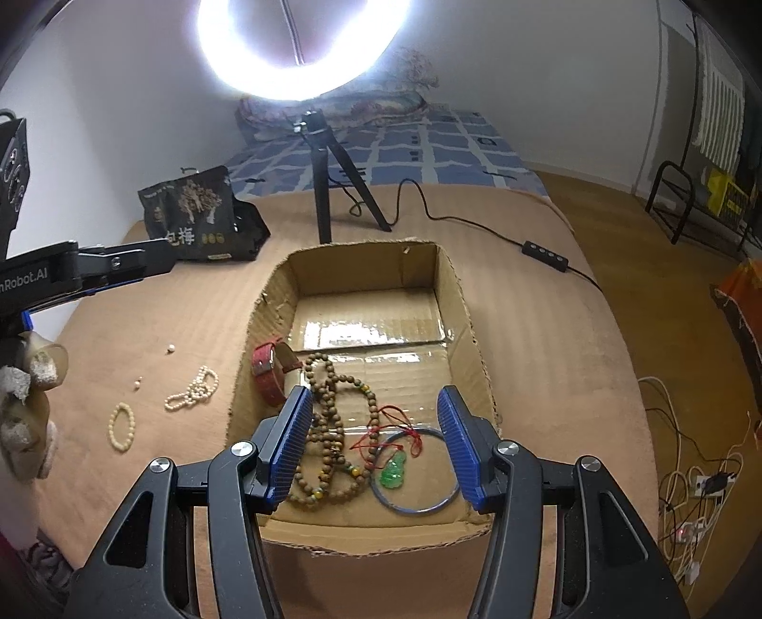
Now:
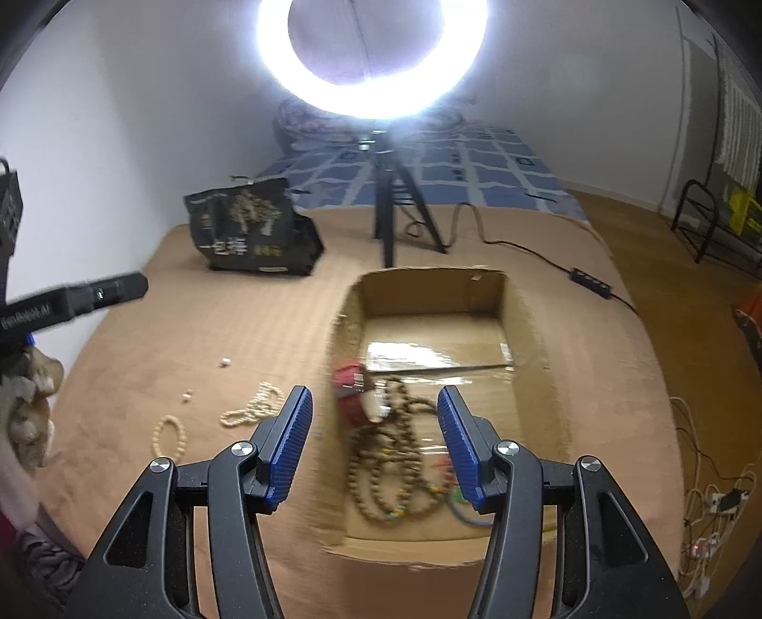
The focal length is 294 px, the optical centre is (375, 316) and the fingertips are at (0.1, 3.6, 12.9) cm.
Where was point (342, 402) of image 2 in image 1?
[257, 379]
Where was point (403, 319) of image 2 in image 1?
[336, 298]
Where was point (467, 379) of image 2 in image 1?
[398, 356]
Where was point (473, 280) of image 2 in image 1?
[404, 253]
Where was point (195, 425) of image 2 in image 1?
[142, 411]
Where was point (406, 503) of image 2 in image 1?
[324, 485]
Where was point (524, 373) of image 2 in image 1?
[456, 349]
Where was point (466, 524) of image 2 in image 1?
[390, 510]
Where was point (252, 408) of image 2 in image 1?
[190, 391]
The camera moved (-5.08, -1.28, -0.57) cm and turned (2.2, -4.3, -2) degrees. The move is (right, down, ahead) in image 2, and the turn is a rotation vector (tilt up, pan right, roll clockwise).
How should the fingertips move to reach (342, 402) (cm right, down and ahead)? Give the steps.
Match in image 1: (257, 379)
Lens distortion: too large to triangulate
Depth by eye ≈ 21.8 cm
Right of the camera ≈ -2.5 cm
Down from the camera ≈ 6.6 cm
Offset = (right, down, depth) - fingertips = (-2.5, 6.6, 21.8) - (0.1, 3.6, 12.9) = (-2.6, 3.0, 8.9) cm
Between the fingers? no
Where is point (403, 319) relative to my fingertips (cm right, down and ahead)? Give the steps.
Match in image 1: (336, 298)
Lens distortion: small
Without the rotation = (336, 298) rotated by (-2.2, 4.3, 2) degrees = (359, 308)
Shift in x = 359 - 403 = -44 px
Pixels from centre = 359 - 375 = -16 px
Depth = (focal length * move right - pixels from centre * move ahead) / shift = (294 * (-5.08) - (-16) * (-0.57)) / (-44) = (-1493.52 - 9.12) / (-44) = -1502.64 / (-44) = 34.2 cm
Right of the camera = (x - centre x) * depth / focal length = (403 - 375) * 34.2 / 294 = 3.3 cm
Down from the camera = (y - centre y) * depth / focal length = (319 - 316) * 34.2 / 294 = 0.3 cm
Offset = (right, down, depth) - fingertips = (3.3, 0.3, 34.2) - (0.1, 3.6, 12.9) = (3.2, -3.3, 21.3) cm
Between the fingers? no
